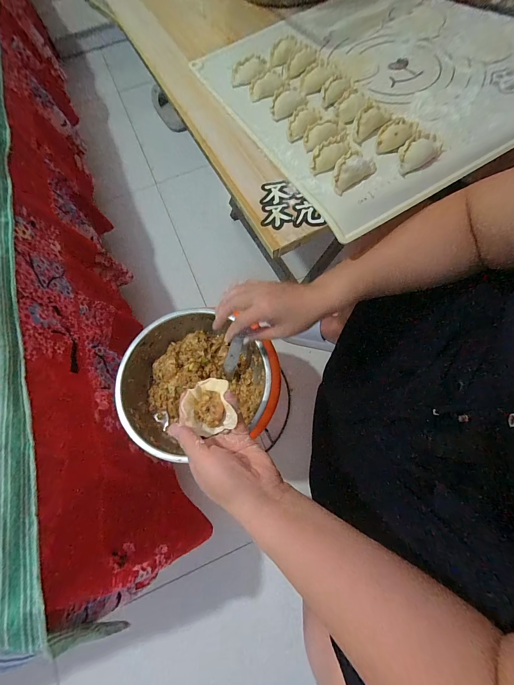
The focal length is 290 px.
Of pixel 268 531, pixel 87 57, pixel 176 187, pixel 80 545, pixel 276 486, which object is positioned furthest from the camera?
pixel 87 57

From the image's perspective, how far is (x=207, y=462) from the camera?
26.5 centimetres

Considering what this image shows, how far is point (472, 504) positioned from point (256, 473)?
0.26 m

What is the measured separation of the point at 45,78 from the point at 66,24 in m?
0.75

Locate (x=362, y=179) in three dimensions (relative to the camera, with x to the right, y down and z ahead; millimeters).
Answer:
(125, -193, 344)

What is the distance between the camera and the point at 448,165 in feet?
1.14

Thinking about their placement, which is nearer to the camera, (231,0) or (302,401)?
(231,0)

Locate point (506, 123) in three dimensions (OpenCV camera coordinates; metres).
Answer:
(0.315, -0.276, 0.365)

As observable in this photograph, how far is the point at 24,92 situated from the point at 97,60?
114.3 centimetres

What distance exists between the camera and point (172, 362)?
477 mm

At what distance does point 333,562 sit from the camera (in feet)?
0.74

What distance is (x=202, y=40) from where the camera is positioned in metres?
0.56

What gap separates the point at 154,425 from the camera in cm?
46.4

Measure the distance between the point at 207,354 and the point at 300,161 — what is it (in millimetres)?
311

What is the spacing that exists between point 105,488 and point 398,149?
63.2 centimetres

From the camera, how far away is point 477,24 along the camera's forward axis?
1.376 feet

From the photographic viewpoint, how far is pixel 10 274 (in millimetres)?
430

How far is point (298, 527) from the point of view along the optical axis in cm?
24.2

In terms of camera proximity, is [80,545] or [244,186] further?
[80,545]

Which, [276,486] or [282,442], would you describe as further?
[282,442]

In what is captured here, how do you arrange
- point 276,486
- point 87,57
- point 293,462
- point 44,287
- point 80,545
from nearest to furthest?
point 276,486, point 80,545, point 44,287, point 293,462, point 87,57

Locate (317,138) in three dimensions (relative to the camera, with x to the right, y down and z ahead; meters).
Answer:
(0.076, -0.255, 0.362)

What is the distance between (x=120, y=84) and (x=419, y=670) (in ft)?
6.93
